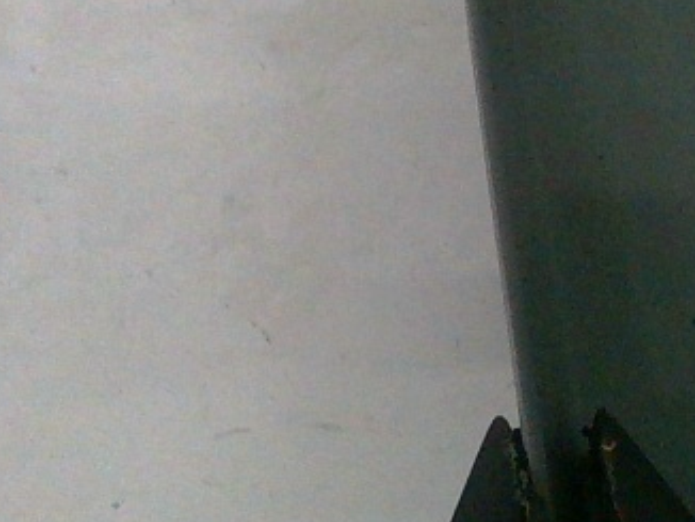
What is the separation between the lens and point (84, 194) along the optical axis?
0.651 ft

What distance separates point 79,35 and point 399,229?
0.109 meters

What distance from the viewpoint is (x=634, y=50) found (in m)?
0.136

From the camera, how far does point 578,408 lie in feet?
0.327

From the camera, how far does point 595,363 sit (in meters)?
0.113

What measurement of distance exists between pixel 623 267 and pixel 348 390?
5.9cm

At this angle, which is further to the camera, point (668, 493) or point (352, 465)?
point (352, 465)

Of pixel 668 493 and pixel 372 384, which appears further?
pixel 372 384

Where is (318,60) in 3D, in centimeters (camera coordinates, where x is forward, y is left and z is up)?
(21.8, 0.7, 5.0)

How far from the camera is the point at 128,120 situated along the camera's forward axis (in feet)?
0.697

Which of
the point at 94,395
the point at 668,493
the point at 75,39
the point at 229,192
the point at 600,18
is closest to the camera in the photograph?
the point at 668,493

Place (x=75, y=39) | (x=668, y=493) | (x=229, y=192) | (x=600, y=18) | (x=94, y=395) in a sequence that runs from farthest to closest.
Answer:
1. (x=75, y=39)
2. (x=229, y=192)
3. (x=94, y=395)
4. (x=600, y=18)
5. (x=668, y=493)

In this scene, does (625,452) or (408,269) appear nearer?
(625,452)

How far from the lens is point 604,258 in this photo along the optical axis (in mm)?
120

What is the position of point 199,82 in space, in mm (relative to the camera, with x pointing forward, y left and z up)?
(218, 36, 44)

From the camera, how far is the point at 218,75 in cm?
21.9

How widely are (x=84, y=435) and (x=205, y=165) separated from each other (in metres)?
0.067

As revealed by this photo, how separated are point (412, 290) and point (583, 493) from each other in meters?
0.082

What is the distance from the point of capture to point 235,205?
19.1cm

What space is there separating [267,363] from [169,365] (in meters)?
0.018

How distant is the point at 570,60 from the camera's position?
0.444 feet

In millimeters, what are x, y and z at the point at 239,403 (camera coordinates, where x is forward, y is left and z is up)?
(160, 19, -26)

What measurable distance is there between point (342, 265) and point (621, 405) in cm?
8.3
